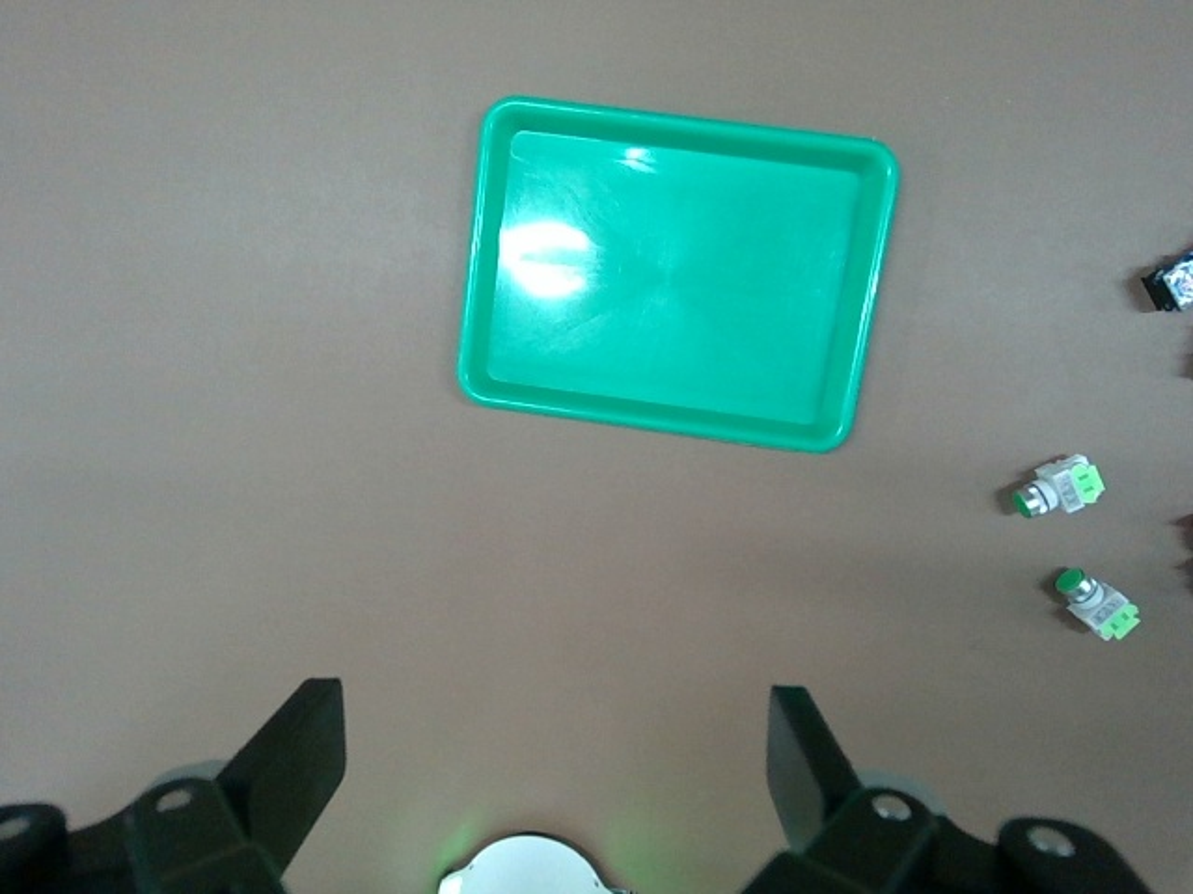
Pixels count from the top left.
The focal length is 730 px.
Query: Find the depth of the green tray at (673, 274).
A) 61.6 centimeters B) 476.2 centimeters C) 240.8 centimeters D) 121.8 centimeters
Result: A
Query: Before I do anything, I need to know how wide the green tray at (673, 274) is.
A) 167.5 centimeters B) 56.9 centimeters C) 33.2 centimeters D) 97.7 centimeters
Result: C
